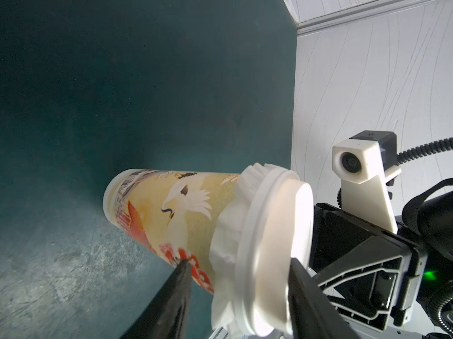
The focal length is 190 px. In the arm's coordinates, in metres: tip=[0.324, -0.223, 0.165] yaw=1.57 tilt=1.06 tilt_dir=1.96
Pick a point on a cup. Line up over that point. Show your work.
Cup: pixel (166, 206)
Where the gripper would land: (153, 237)
Error right in the picture ~ 0.002 m
Error up in the picture ~ 0.022 m
Picture right, in the arm's axes = (cos(yaw), sin(yaw)) = (cos(1.57), sin(1.57)) = (0.001, 1.000)
Picture up, in the arm's axes = (-sin(yaw), cos(yaw)) = (-1.000, 0.001)
Move = error right * picture right + error up * picture up = 0.002 * (0.001, 1.000) + 0.022 * (-1.000, 0.001) = (-0.022, 0.002) m
New position = tip + move = (0.324, -0.223) + (-0.022, 0.002) = (0.302, -0.221) m
Length of the move = sqrt((-0.022)**2 + 0.002**2) = 0.022 m
Lined up already (within 0.02 m)? 0.022 >= 0.02, so no
